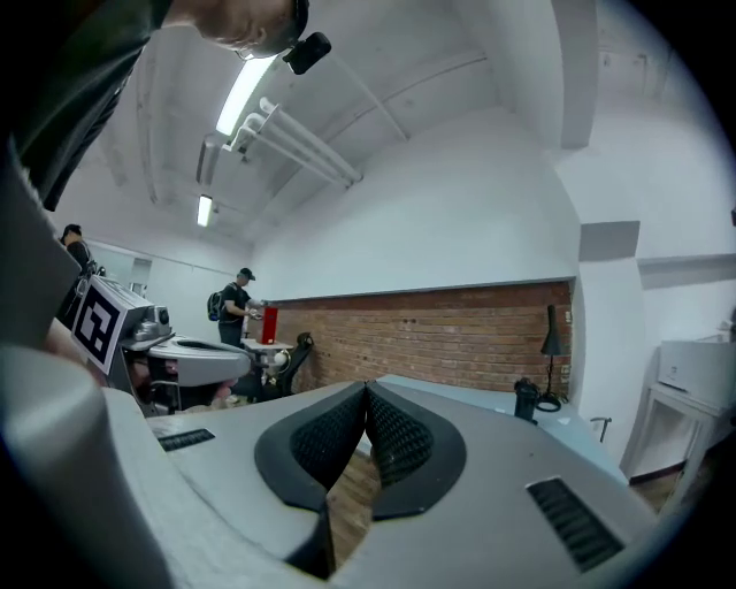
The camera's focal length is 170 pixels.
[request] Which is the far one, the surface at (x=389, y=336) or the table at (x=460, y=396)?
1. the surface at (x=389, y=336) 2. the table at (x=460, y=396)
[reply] 1
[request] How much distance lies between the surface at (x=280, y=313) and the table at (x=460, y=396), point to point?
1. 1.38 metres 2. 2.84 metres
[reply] 2
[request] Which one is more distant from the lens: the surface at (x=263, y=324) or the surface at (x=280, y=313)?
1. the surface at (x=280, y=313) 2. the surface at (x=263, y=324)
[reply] 1
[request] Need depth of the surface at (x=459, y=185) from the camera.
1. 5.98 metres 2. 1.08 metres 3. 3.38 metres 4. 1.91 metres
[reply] 2
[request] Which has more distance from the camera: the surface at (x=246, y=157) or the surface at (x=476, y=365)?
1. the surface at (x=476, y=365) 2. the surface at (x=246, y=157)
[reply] 2
